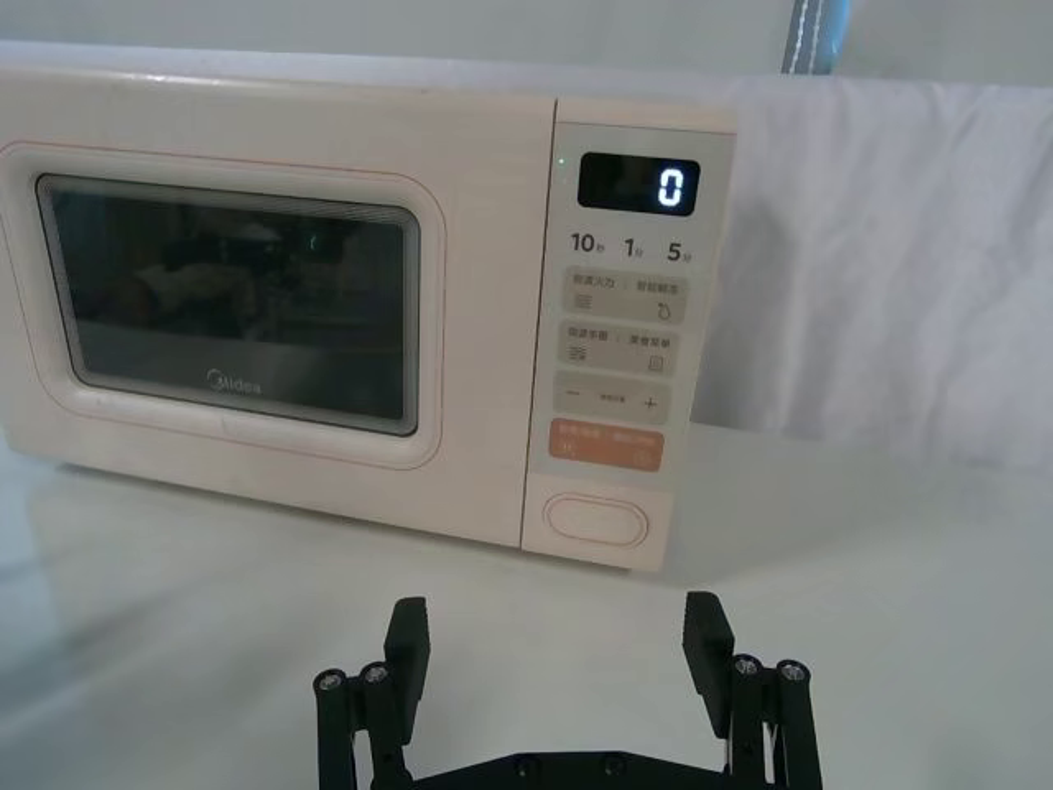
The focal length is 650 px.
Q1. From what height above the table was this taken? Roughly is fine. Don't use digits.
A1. twenty-four centimetres

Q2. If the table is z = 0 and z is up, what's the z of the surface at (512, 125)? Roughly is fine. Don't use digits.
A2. twenty-four centimetres

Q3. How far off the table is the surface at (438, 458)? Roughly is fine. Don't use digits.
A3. six centimetres

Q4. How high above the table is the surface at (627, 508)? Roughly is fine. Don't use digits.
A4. five centimetres

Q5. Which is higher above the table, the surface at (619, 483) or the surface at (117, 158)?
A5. the surface at (117, 158)

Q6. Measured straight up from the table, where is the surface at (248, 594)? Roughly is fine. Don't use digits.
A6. zero centimetres

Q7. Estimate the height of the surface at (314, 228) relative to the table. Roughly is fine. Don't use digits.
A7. eighteen centimetres

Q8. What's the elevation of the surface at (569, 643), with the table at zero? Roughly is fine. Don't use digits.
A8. zero centimetres

